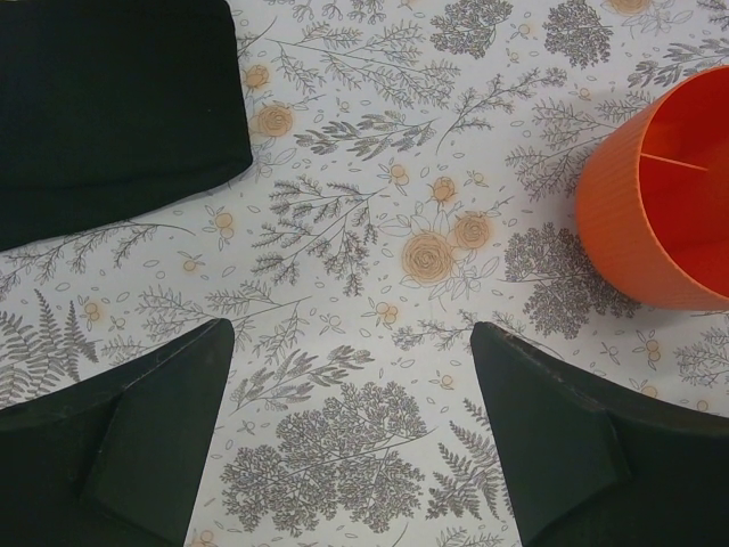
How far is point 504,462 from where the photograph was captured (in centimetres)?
12.2

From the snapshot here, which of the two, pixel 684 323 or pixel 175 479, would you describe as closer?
pixel 175 479

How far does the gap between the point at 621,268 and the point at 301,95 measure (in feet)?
0.875

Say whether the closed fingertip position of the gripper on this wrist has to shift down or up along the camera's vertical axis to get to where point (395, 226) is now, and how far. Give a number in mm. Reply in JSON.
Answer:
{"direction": "up", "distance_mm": 58}

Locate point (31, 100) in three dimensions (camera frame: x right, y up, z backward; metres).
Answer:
(-0.240, 0.131, -0.326)

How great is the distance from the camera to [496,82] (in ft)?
1.185

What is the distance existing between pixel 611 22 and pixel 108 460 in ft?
1.518

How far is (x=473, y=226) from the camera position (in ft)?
1.139

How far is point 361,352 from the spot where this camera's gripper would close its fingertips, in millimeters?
188

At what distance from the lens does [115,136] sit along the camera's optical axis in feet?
1.064

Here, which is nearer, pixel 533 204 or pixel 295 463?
pixel 295 463

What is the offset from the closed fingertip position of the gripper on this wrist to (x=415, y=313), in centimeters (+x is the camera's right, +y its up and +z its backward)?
(4.6, -0.9, -18.9)

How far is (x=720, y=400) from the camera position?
0.340 meters

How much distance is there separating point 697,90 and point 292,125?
0.276 meters

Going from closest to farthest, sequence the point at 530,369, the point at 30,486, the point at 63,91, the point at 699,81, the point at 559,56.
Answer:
the point at 30,486 → the point at 530,369 → the point at 699,81 → the point at 63,91 → the point at 559,56

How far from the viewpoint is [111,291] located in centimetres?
33.1

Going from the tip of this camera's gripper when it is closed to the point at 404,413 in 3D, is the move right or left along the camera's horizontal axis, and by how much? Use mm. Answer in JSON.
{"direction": "right", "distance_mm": 38}

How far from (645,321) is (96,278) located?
1.381 ft

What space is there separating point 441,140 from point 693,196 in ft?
0.566

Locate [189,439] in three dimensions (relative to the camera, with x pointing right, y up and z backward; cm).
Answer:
(-4.3, -4.2, -11.4)

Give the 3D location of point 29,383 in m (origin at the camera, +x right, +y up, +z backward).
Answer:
(-0.238, -0.077, -0.322)

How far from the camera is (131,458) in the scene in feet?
0.280

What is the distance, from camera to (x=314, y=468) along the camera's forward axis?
323mm

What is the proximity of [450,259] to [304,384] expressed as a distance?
14.5cm

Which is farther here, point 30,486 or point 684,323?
point 684,323

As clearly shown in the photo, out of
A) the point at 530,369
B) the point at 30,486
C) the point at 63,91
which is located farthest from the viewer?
the point at 63,91

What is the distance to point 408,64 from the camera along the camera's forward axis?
1.180ft
